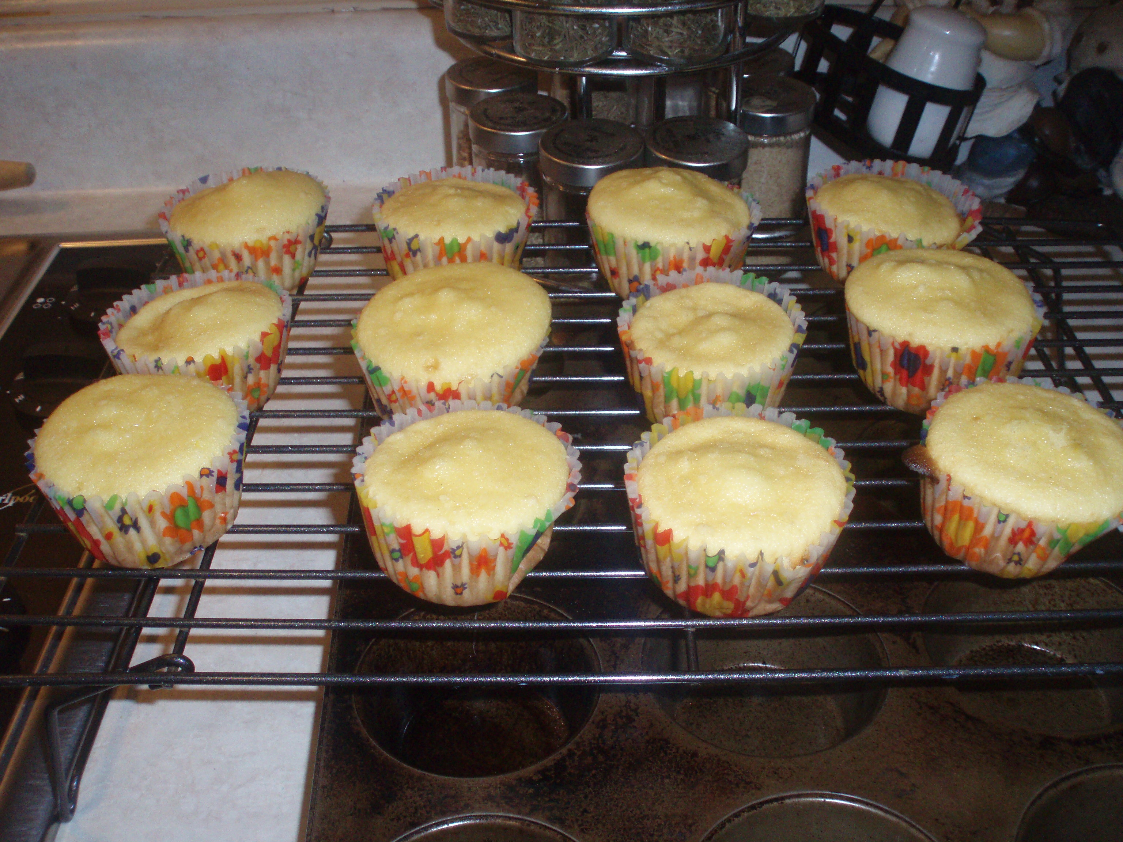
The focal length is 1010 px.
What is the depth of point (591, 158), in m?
0.415
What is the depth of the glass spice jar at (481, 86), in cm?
47.2
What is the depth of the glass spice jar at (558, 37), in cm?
38.0
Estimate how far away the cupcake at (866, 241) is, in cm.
41.6
